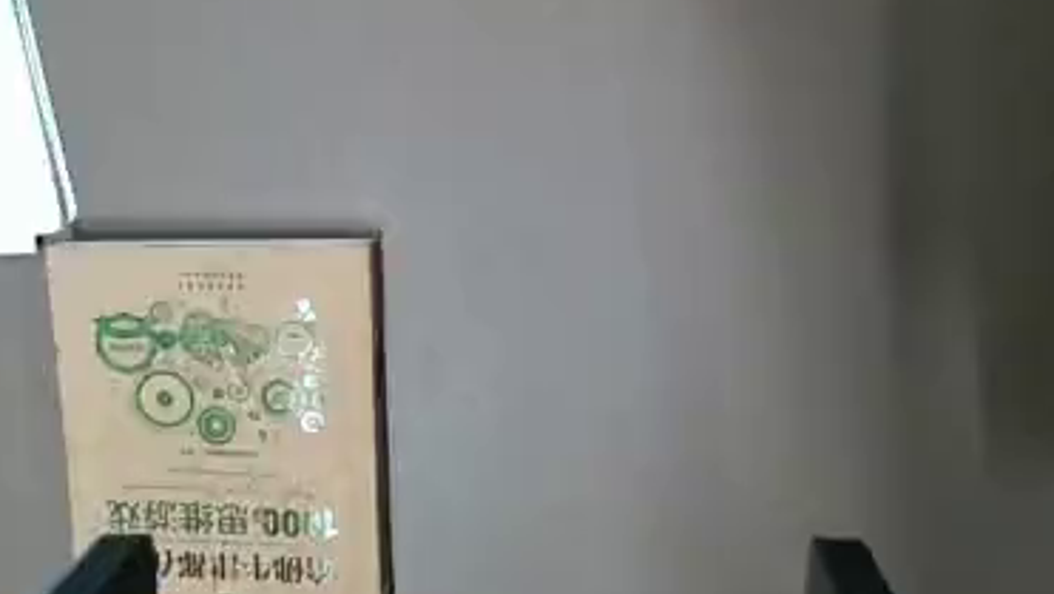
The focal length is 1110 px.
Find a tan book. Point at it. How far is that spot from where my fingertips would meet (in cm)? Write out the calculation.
Where the fingertips would meet: at (489, 555), depth ≈ 15.6 cm
Tan book: at (217, 365), depth ≈ 58.5 cm
Ahead = object depth - fingertip depth = 58.5 - 15.6 = 42.9 cm
Right of the fingertips ≈ -16.7 cm
Down from the fingertips ≈ 3.8 cm
Straight-line distance = √(ahead² + right² + down²) = √(42.9² + (-16.7)² + 3.8²) = 46.2 cm
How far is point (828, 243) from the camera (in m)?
0.58
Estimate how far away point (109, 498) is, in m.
0.60
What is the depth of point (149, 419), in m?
0.59
